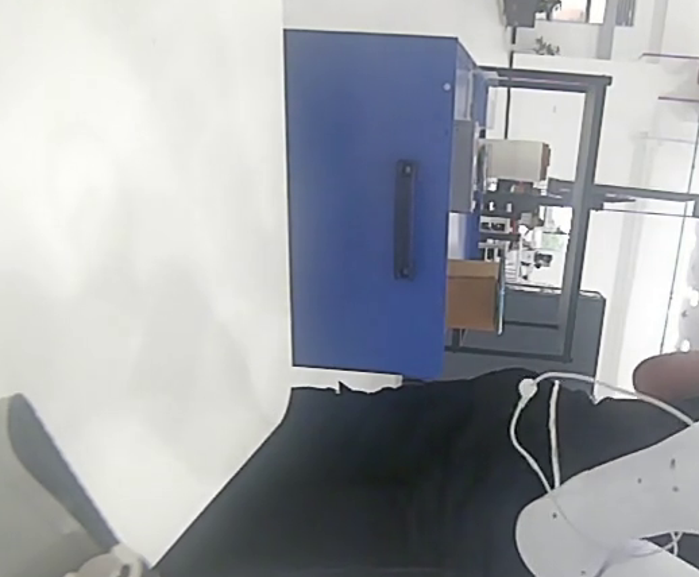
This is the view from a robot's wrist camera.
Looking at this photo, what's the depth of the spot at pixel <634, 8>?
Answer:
About 266.0 in.
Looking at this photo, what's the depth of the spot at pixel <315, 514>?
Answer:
About 37.6 in.
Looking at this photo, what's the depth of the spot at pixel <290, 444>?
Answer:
About 40.0 in.
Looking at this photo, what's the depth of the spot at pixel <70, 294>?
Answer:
About 14.8 in.
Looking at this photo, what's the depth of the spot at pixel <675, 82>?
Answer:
About 269.7 in.
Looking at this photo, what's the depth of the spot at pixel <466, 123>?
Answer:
About 34.0 in.
